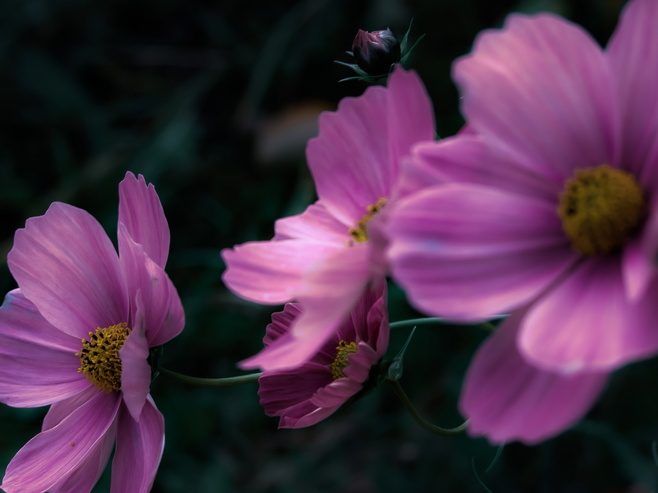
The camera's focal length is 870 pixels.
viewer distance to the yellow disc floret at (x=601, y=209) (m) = 0.130
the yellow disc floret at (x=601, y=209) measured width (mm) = 14
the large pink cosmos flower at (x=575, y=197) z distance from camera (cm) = 13.3
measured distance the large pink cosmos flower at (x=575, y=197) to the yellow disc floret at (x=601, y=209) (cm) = 0.5
